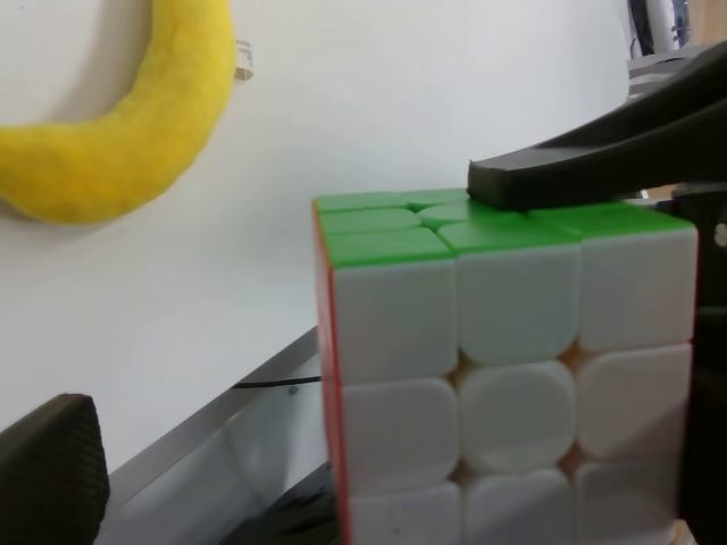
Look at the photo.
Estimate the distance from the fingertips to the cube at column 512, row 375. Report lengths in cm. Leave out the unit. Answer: 2.5
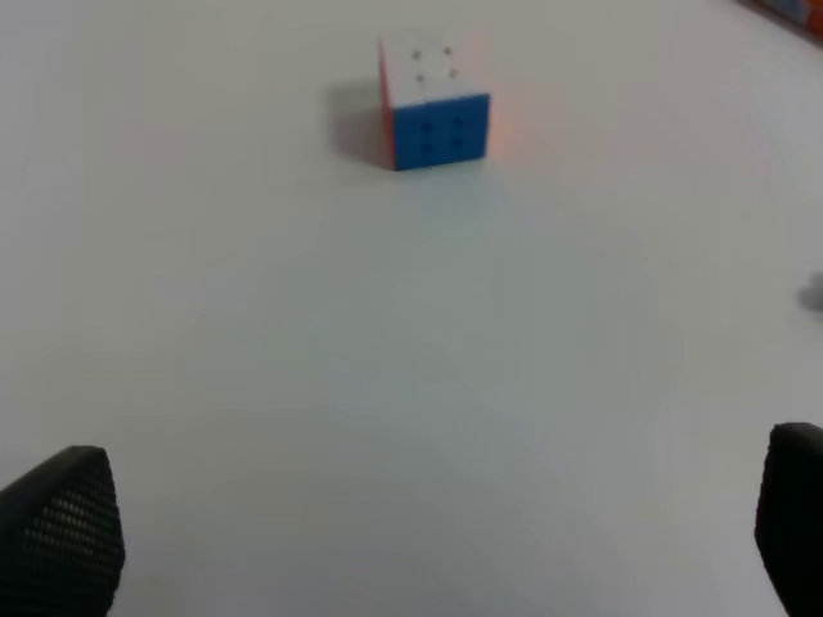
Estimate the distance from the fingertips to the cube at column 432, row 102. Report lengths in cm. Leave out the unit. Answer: 32.6
